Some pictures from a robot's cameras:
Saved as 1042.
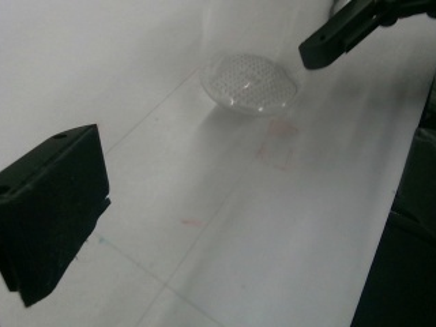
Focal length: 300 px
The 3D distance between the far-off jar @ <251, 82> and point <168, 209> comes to 139 millimetres.
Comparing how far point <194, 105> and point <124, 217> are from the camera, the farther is point <194, 105>.
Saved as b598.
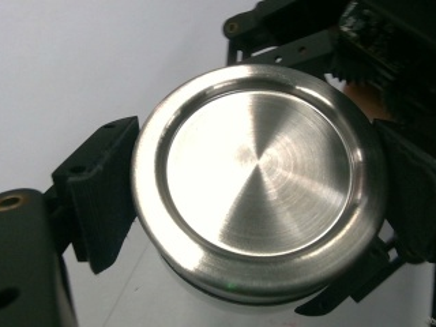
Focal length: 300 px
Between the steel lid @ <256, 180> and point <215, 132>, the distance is 19 millimetres.
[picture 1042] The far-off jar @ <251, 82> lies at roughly 269 millimetres from the camera.
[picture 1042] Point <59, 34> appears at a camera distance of 285 millimetres.
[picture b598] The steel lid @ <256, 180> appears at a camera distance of 82 millimetres.
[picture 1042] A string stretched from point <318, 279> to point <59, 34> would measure 306 millimetres.
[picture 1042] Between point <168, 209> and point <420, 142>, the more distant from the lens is point <168, 209>.
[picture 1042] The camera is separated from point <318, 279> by 187 millimetres.
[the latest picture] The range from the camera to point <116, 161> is 86 millimetres.
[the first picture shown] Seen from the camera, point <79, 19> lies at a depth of 299 millimetres.
